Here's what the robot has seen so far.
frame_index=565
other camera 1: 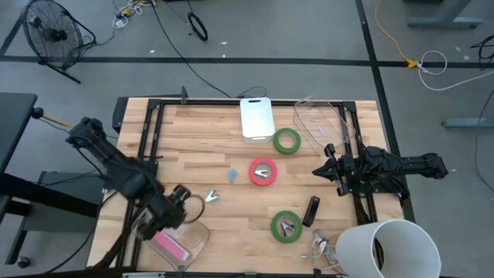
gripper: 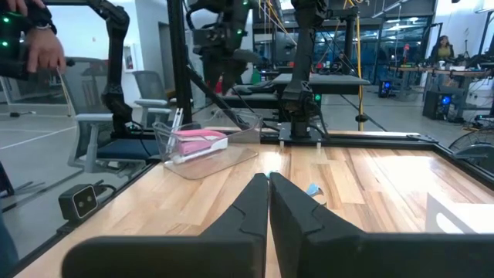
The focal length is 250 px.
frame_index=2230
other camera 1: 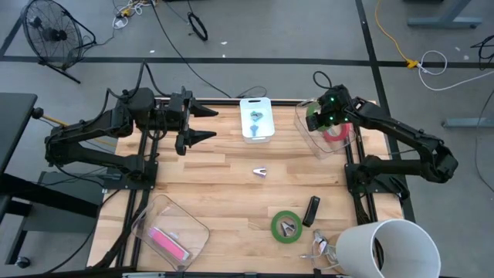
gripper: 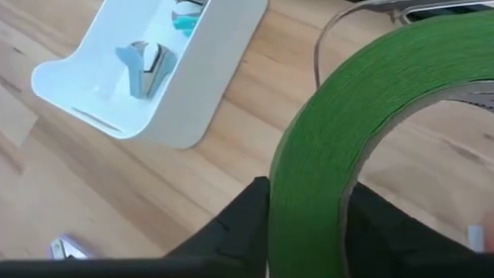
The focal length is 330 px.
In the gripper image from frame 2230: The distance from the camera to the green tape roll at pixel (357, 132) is 0.08 m.
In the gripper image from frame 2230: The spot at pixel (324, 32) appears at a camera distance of 0.28 m.
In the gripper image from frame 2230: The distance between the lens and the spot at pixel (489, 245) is 0.21 m.
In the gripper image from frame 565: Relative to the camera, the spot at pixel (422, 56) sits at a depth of 4.64 m.
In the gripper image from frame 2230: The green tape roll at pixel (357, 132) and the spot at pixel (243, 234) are 0.04 m apart.
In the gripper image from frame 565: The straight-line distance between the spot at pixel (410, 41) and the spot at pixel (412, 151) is 5.09 m.
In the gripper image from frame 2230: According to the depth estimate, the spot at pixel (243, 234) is 0.07 m from the camera.
